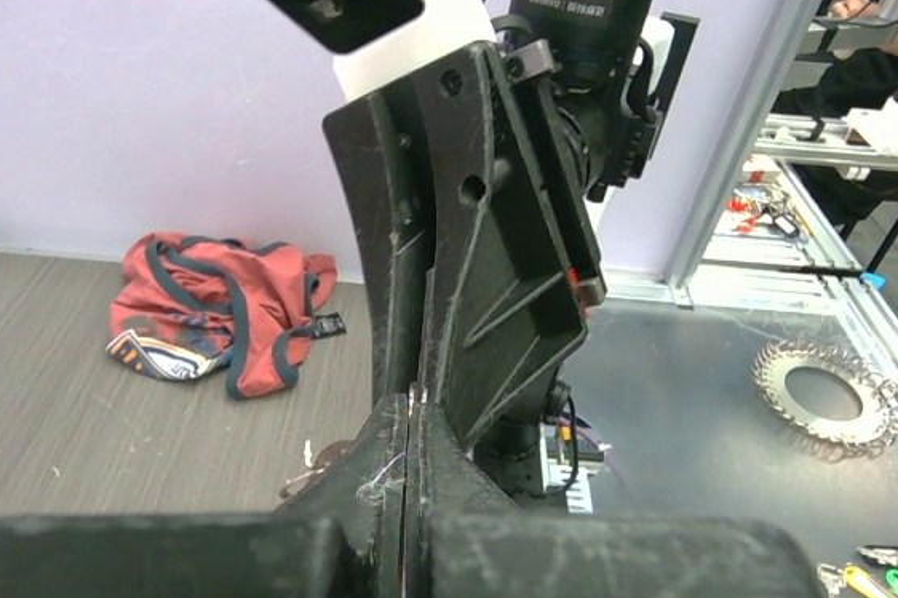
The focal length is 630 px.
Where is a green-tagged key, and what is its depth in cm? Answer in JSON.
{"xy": [897, 584], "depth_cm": 57.0}
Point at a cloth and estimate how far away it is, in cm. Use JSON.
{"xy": [205, 304], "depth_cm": 73.7}
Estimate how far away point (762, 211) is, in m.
1.007
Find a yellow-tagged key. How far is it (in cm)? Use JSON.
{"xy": [857, 578], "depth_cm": 57.1}
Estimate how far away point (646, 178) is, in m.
0.778
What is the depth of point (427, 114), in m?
0.188
